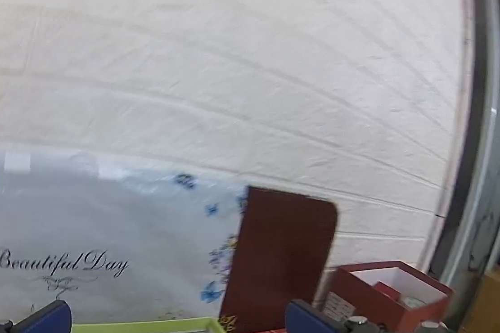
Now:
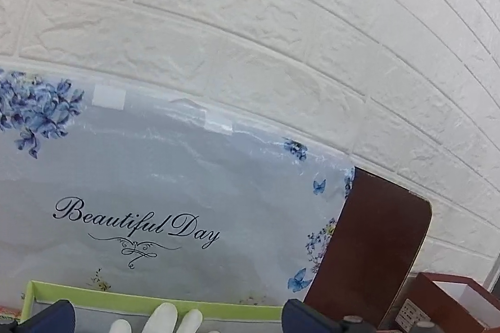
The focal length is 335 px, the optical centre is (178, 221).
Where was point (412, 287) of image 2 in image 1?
[333, 280]
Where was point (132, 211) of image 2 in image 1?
[50, 254]
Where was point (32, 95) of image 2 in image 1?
out of view
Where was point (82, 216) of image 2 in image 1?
[10, 263]
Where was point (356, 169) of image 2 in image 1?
[248, 188]
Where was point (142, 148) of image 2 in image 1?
[50, 202]
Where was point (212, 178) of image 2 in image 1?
[112, 218]
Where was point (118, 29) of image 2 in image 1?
[19, 100]
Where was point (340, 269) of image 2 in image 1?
[250, 276]
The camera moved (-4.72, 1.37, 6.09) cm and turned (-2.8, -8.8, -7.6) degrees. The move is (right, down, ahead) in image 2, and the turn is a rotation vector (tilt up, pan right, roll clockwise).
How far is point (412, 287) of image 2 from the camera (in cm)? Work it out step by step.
Same point in image 1: (333, 280)
Lens distortion: too large to triangulate
Depth ≈ 48.1 cm
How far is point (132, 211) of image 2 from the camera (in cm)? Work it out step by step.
Same point in image 1: (50, 254)
Lens distortion: too large to triangulate
Depth ≈ 32.4 cm
